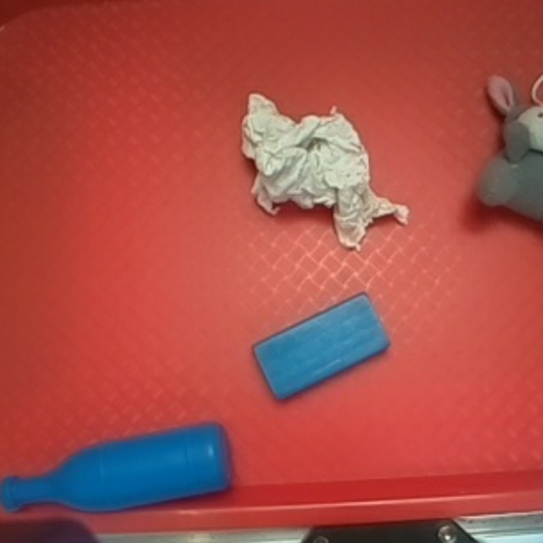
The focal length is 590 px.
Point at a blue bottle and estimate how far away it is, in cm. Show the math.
Position in the image: (173, 465)
Edge pixels: (108, 444), (121, 509)
Size in the image = sqrt((121 - 108)^2 + (509 - 444)^2) = 66 px
Physical size: about 2.9 cm
Depth = focal length * physical size / size in the image = 590 * 2.9 / 66 = 25.9 cm
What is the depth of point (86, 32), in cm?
30.1
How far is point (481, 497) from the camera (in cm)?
27.0
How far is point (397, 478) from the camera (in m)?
0.28
